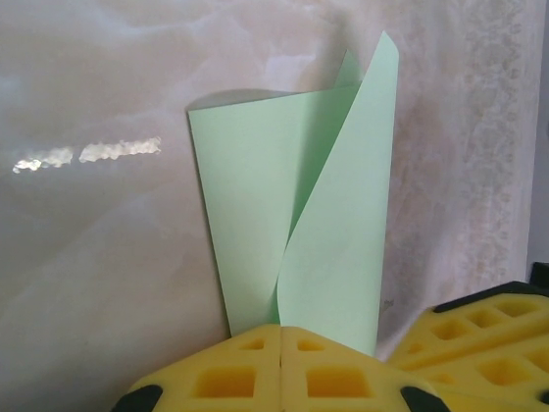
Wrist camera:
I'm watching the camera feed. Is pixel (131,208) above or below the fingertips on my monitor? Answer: above
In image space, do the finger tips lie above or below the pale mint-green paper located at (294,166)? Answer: below
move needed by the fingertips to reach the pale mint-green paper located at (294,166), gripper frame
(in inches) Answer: 0.1 inches to the right; 1.5 inches up; 0.8 inches forward
